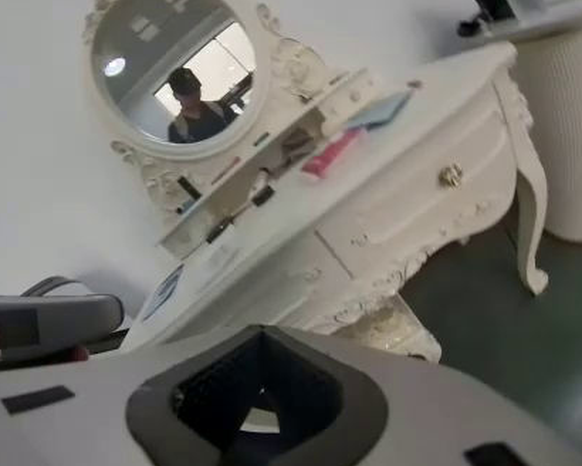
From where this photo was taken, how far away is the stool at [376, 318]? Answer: Around 464 mm.
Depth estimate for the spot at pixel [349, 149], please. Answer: Around 294 mm.
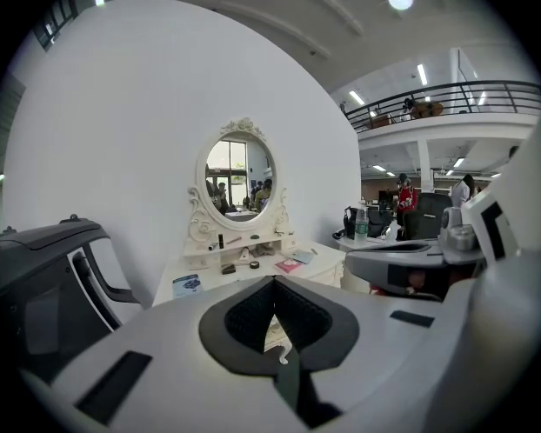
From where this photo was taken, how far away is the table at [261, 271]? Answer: Around 590 mm.
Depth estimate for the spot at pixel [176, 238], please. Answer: Around 617 mm.
